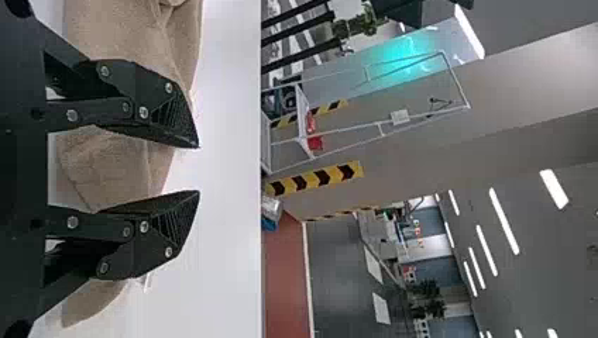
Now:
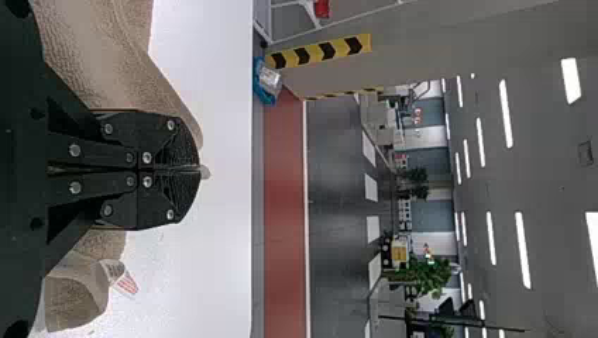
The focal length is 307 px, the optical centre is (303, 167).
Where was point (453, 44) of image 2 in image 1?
[436, 165]
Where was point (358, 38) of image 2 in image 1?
[350, 165]
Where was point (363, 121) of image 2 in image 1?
[363, 236]
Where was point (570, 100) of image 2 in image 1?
[560, 206]
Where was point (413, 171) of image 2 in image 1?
[423, 284]
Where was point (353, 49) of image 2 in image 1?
[346, 175]
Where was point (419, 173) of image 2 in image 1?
[430, 287]
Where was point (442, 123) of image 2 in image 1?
[443, 231]
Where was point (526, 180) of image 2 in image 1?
[546, 290]
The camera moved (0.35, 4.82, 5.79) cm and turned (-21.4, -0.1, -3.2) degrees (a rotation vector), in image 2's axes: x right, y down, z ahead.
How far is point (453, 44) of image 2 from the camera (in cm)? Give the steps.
Match in image 1: (436, 165)
Lens distortion: small
With the camera's turn undone = (436, 165) rotated by (21.4, 0.1, 3.2) degrees = (449, 53)
Disparity in y = 53 - 44 = 9 px, too small to triangulate
Depth by eye ≈ 206.1 cm
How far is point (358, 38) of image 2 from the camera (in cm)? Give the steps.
Match in image 1: (350, 165)
Lens distortion: small
With the camera's turn undone = (350, 165) rotated by (21.4, 0.1, 3.2) degrees = (358, 47)
Disparity in y = 47 - 38 = 9 px, too small to triangulate
Depth by eye ≈ 206.5 cm
